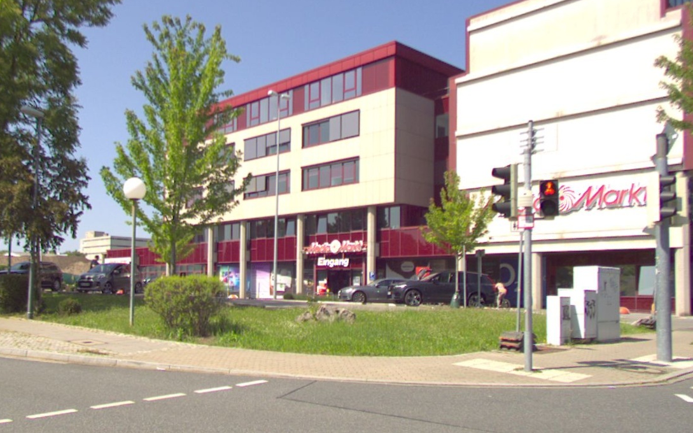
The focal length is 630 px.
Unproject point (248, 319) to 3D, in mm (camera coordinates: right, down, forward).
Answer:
(-2373, 2414, 15139)

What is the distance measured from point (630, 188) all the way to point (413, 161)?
15.8 meters

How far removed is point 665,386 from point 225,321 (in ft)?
26.5

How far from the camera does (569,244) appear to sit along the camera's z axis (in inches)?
1537

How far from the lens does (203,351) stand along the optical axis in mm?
10876

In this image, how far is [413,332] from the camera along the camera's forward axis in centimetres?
1306

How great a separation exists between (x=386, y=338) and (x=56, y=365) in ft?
20.1

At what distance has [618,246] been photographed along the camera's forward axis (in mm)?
37366

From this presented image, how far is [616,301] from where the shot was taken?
1549cm

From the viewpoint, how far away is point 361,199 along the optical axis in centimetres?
4886

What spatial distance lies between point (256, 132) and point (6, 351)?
48.4 m

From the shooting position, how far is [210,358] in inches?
391

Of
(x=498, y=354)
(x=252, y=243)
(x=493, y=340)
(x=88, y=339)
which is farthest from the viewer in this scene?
(x=252, y=243)

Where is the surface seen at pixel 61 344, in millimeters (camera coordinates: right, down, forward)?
(-5455, 2383, 11420)

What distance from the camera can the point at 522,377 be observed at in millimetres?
9437

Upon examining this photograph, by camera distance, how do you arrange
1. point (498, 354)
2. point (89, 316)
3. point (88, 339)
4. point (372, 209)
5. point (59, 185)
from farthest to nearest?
point (372, 209)
point (59, 185)
point (89, 316)
point (88, 339)
point (498, 354)

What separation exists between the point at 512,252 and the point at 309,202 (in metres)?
17.4

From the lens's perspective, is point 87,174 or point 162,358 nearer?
point 162,358

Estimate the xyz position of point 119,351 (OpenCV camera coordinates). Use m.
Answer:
(-4.03, 2.33, 10.78)

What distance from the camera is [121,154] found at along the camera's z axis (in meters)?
15.8

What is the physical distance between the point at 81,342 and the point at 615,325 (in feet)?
38.6

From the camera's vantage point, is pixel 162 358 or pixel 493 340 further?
pixel 493 340
